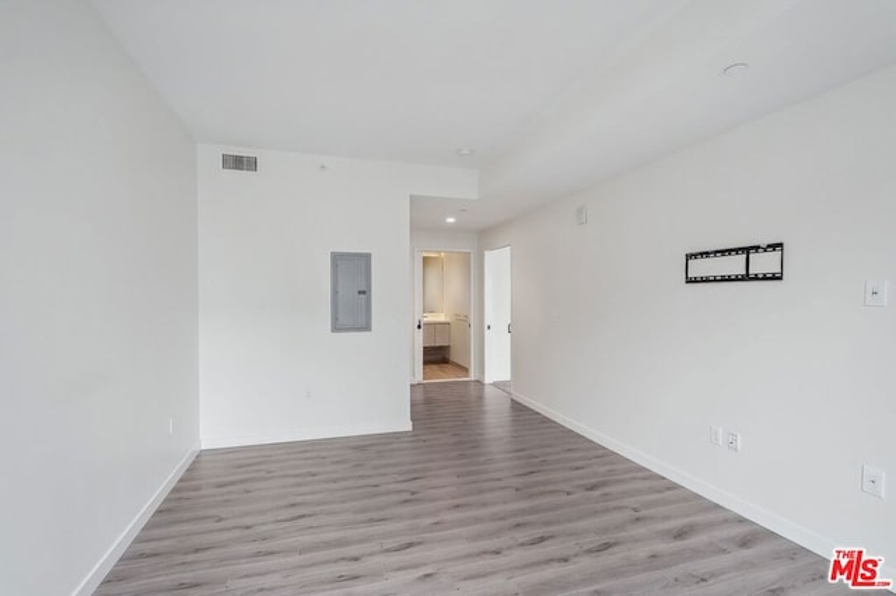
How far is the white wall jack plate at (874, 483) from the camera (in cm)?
208.8
